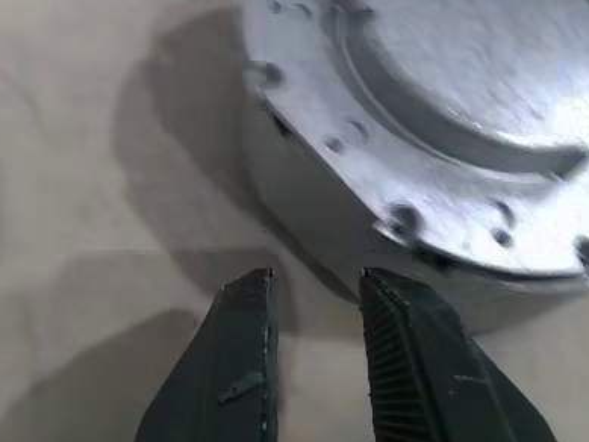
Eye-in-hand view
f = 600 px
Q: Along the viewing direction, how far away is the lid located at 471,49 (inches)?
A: 4.2
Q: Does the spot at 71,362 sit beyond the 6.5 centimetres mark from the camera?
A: yes
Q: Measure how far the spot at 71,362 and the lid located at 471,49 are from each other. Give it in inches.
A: 3.5
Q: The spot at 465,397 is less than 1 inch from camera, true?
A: no
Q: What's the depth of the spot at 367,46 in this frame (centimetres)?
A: 10.2
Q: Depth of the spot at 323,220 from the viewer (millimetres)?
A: 108
